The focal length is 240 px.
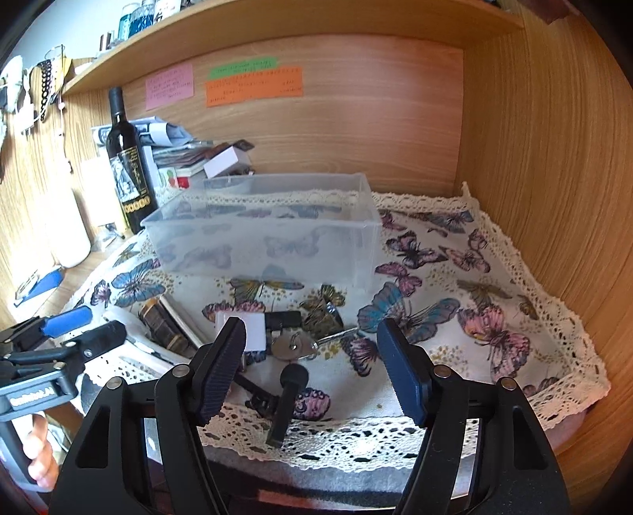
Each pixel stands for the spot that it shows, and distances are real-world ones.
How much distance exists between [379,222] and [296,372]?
134 millimetres

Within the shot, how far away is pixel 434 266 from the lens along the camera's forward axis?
264 mm

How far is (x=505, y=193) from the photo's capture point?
0.815ft

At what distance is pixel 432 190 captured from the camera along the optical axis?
0.446 metres

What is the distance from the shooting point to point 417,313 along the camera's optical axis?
0.208 meters

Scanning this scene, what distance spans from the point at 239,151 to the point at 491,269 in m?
0.468

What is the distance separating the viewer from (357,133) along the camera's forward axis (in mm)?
412

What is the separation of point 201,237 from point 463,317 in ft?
0.842

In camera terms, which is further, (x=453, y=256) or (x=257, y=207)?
(x=257, y=207)

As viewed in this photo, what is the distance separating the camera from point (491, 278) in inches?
9.58

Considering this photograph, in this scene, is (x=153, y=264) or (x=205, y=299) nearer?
(x=205, y=299)

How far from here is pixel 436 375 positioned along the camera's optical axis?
0.066 metres

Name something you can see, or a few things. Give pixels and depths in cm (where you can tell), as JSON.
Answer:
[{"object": "black bolt", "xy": [287, 400], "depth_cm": 13.1}, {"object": "silver key", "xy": [293, 347], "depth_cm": 18.6}, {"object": "clear box", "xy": [269, 237]}, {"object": "white block", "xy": [256, 332], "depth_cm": 16.7}]

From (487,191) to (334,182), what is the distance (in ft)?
0.807

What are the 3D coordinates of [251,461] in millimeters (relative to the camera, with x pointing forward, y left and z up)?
(105, 35, -117)

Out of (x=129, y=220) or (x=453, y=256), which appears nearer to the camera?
(x=453, y=256)

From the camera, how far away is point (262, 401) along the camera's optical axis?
5.48 inches

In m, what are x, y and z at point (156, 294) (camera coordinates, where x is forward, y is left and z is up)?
(0.237, 0.176, -0.037)
